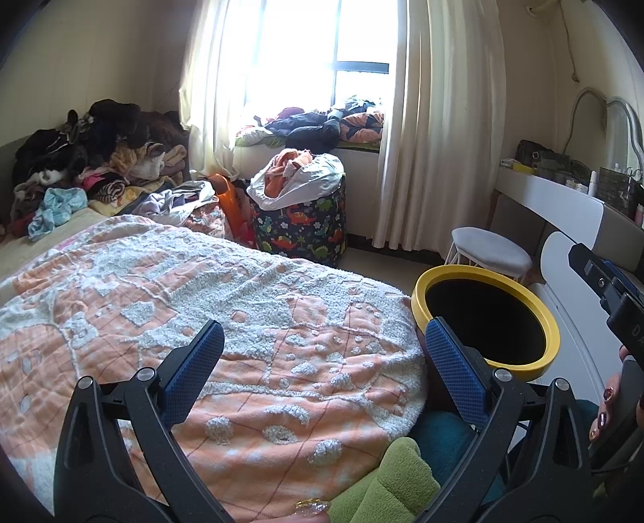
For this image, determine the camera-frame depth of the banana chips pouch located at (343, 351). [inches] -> can't see any banana chips pouch
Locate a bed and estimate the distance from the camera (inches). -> (201, 290), 13.2 in
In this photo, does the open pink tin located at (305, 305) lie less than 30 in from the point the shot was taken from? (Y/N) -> not in view
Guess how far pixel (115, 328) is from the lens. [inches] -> 9.0 in
